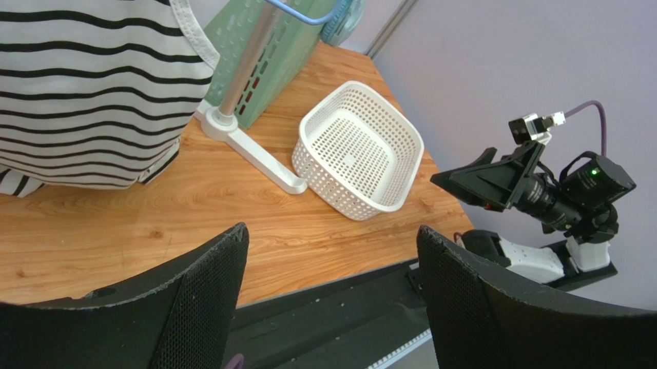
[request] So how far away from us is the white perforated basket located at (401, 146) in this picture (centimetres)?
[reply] Approx. 82.5 centimeters.
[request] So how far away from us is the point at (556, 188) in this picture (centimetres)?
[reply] Approx. 47.4 centimeters.
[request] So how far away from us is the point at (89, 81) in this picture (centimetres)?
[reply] Approx. 21.6 centimeters.
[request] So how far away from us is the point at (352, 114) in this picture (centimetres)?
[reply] Approx. 83.4 centimeters.
